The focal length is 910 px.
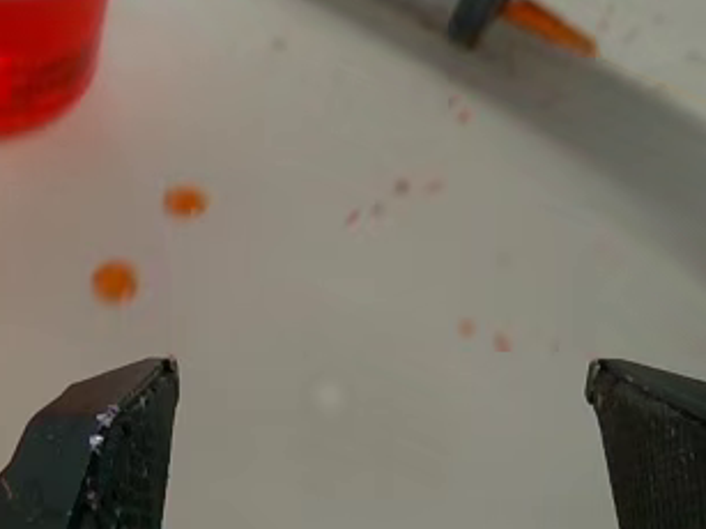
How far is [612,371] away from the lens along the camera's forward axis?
0.101 metres

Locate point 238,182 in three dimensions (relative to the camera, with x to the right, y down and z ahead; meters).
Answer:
(-0.030, -0.021, 0.232)

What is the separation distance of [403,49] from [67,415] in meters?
0.245

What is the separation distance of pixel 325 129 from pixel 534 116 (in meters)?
0.081

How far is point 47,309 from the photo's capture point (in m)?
0.185

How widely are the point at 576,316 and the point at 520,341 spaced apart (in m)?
0.023

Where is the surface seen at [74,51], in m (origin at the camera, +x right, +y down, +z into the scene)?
(-0.066, -0.050, 0.213)

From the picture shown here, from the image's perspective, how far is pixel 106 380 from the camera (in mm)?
91

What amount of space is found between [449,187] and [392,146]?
0.021 metres

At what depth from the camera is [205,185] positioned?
0.745 feet

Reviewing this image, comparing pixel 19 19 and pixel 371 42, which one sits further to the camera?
pixel 371 42

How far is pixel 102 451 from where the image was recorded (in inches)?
2.86

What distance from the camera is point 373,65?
0.289 metres

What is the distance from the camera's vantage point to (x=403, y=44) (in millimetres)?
305

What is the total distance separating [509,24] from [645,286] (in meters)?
0.126

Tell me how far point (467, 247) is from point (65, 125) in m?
0.109

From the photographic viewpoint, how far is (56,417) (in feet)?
0.251

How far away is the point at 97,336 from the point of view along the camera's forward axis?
184 mm

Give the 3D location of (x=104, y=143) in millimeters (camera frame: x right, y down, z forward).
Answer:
(-62, -30, 226)

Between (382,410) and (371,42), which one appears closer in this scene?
(382,410)
